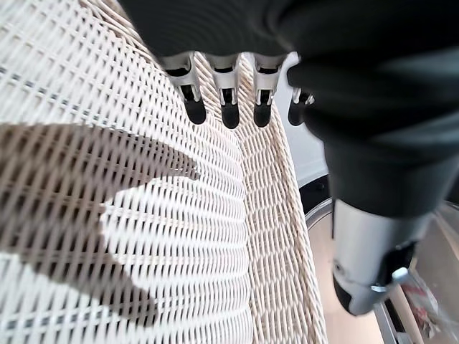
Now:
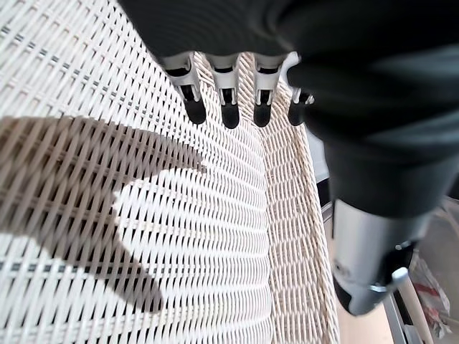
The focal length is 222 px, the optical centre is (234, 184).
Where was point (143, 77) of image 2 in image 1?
[80, 68]
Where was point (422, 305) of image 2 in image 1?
[410, 306]
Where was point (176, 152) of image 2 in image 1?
[126, 158]
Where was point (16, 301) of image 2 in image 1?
out of view
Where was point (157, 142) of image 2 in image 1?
[98, 146]
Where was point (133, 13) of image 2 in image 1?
on the gripper
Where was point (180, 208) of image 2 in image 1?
[130, 229]
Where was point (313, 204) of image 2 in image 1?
[296, 212]
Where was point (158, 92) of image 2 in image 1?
[103, 86]
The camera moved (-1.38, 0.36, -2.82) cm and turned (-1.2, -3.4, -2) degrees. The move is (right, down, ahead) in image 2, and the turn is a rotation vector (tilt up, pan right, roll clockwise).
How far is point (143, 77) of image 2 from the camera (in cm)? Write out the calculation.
In image 1: (80, 68)
Lens distortion: small
Corrected for the turn = (80, 68) rotated by (1.2, 3.4, 2) degrees = (101, 62)
Shift in x = 101 - 143 = -42 px
Pixels from centre = 101 - 234 = -133 px
Depth = (focal length · move right - pixels from centre · move ahead) / shift = (222 · (-1.38) - (-133) · (-2.82)) / (-42) = (-306.36 - 375.06) / (-42) = -681.42 / (-42) = 16.2 cm
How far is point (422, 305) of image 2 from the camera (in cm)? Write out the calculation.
In image 1: (410, 306)
Lens distortion: small
Corrected for the turn = (410, 306) rotated by (1.2, 3.4, 2) degrees = (426, 312)
Shift in y = 312 - 305 = 7 px, too small to triangulate
Depth by eye ≈ 62.5 cm
